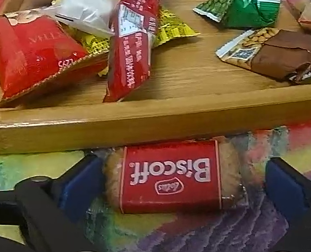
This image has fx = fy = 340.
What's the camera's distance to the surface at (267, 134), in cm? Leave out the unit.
18
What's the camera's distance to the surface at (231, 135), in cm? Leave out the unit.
18
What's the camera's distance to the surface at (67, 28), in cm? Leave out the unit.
19
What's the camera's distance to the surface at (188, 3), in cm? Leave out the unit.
26
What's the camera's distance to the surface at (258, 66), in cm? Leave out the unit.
20
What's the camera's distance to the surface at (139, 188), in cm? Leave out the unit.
16
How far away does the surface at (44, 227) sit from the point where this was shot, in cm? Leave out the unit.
8
